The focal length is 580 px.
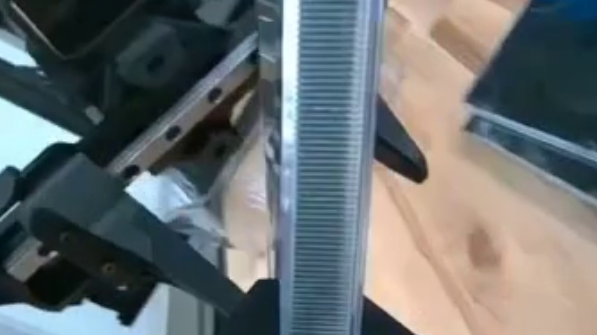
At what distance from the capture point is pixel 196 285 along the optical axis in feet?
0.544

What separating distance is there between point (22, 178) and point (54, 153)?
0.042ft

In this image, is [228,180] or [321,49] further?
[228,180]

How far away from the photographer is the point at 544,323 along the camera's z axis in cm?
26.8

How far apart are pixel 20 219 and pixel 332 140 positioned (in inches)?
5.67

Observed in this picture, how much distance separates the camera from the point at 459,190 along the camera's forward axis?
0.364m

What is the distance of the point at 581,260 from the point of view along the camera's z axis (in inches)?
10.55

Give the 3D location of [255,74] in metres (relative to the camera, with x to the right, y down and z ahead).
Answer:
(-0.017, -0.035, 0.219)

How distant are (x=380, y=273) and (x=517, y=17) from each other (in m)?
0.190

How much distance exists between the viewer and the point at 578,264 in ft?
0.881

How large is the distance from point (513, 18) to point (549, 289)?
0.663 ft

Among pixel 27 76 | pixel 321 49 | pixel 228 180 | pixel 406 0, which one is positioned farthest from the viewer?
pixel 228 180

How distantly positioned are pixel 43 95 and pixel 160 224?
0.591 metres

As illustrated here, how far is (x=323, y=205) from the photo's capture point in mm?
65

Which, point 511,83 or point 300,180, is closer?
point 300,180

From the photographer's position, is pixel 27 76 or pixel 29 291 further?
pixel 27 76

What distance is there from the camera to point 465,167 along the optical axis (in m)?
0.371

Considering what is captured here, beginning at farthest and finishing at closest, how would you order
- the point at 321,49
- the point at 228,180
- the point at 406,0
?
the point at 228,180 → the point at 406,0 → the point at 321,49

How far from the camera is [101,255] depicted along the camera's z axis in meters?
0.179

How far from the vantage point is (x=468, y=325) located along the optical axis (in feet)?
1.000

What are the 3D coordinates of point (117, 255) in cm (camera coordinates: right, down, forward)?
(-5.7, 2.8, 17.6)

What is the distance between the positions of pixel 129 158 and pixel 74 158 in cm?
2.4

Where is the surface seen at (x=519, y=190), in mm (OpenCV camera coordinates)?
(116, 13, 322)
